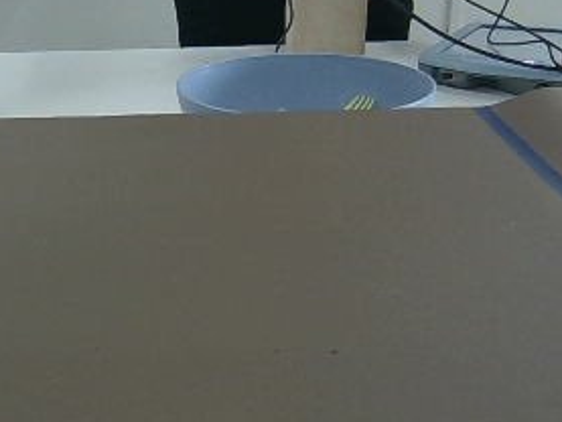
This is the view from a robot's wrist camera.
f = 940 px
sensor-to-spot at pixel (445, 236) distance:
46.1 cm
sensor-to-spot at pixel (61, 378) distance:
33.0 cm
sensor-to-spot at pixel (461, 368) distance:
34.9 cm
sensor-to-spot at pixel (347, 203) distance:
49.4 cm
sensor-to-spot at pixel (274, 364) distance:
34.7 cm
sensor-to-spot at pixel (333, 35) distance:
122.8 cm
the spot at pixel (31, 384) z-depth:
32.7 cm
